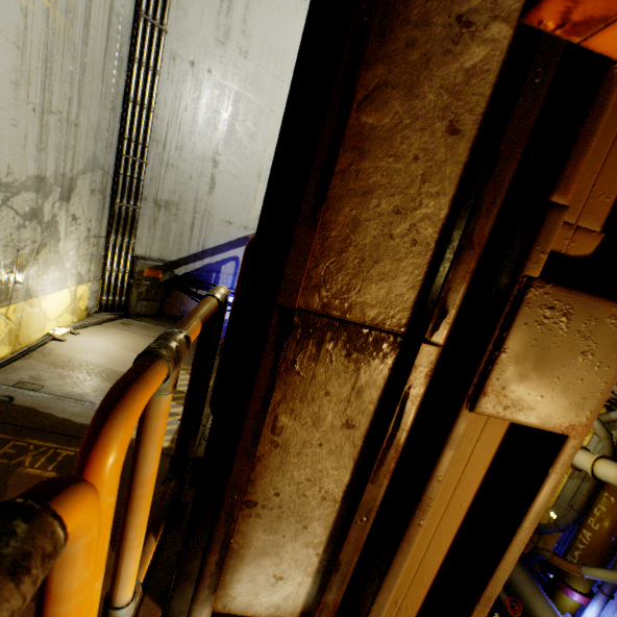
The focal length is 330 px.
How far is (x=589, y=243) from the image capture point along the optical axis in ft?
3.96

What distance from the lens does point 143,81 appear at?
3860mm

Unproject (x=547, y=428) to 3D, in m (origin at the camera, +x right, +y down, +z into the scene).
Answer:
(0.82, 0.42, 1.16)

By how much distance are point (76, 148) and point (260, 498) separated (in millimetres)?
3649

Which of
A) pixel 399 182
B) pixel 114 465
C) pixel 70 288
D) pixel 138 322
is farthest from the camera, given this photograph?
pixel 138 322

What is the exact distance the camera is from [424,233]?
1.06 metres

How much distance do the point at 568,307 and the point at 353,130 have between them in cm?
85

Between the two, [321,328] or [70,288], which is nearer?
[321,328]

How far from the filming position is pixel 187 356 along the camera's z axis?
386 cm

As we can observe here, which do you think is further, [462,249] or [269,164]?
[269,164]

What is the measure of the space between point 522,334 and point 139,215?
4.52 meters

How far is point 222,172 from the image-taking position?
4841 mm

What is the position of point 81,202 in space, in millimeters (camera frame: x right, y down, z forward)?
(-2401, -1116, 3502)

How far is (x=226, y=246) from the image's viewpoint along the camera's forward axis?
5.26 meters

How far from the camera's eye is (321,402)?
1.17m

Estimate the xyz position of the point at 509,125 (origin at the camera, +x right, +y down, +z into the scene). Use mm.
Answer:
(551, -502, 947)

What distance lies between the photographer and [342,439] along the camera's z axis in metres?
1.21

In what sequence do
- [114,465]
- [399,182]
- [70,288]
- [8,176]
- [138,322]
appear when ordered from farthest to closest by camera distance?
[138,322], [70,288], [8,176], [399,182], [114,465]

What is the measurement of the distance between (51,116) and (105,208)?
4.27 ft

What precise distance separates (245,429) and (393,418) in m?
0.51

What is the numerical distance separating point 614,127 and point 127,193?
14.7ft

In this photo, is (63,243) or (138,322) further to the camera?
(138,322)

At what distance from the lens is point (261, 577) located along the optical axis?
1.34 metres
